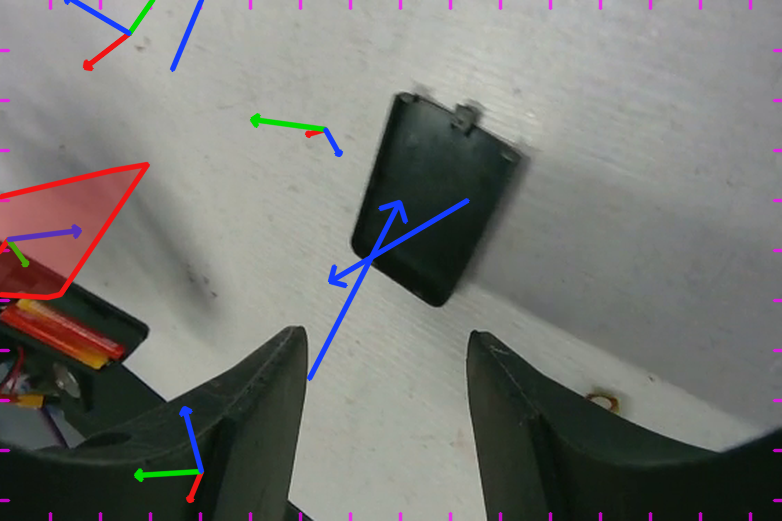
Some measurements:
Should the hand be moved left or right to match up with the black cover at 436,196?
Right

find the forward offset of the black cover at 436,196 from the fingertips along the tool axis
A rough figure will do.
38 mm

